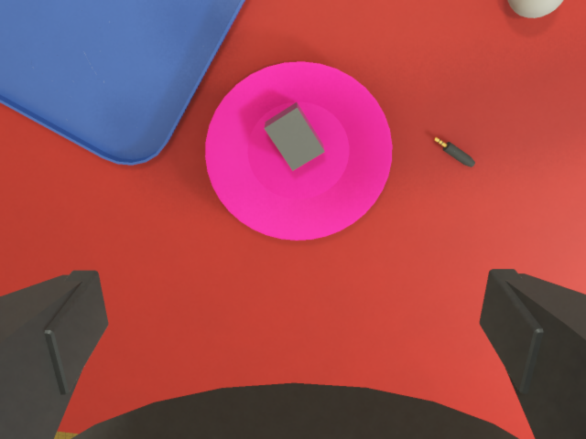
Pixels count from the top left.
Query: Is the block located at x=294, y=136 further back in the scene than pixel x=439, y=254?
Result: No
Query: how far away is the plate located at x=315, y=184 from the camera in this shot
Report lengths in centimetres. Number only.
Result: 45.2
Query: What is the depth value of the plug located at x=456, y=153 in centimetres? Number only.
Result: 43.3
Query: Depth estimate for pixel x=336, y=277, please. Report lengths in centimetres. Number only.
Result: 50.4
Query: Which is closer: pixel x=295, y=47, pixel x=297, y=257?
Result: pixel x=295, y=47
